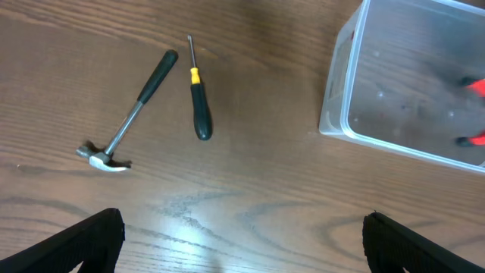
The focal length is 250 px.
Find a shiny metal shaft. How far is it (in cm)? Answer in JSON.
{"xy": [129, 120], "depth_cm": 33.1}
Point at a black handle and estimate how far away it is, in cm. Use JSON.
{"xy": [170, 57], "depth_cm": 33.8}
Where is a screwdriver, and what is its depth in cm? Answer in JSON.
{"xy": [202, 120], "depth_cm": 32.9}
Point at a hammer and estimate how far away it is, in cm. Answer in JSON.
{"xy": [100, 155], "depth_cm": 31.4}
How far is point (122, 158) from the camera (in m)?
0.329
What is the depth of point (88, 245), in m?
0.075
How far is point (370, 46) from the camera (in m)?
0.374
